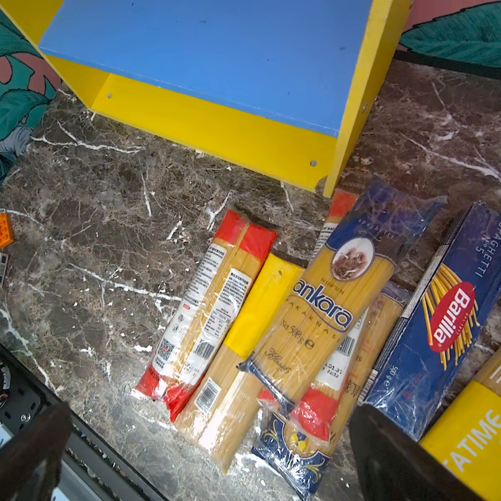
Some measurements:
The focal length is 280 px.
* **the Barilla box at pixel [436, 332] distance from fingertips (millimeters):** 337
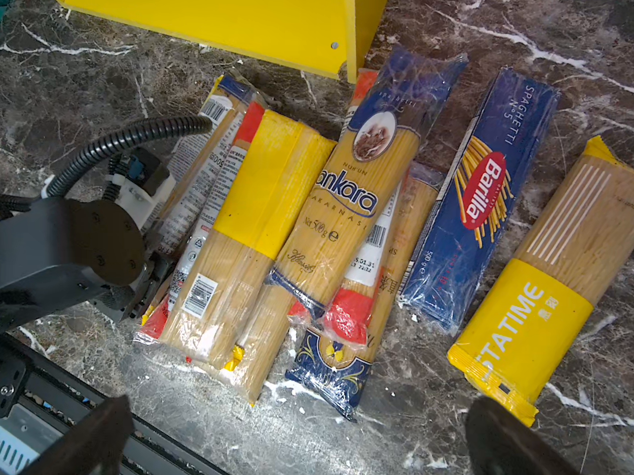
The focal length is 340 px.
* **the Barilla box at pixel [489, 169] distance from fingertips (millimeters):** 339
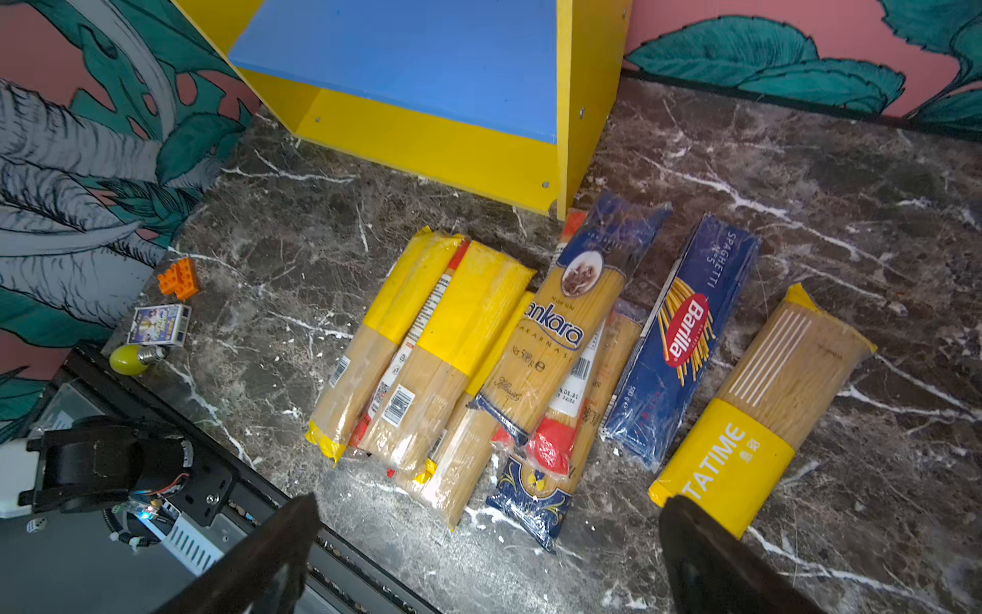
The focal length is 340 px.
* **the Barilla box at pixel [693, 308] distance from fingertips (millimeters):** 359
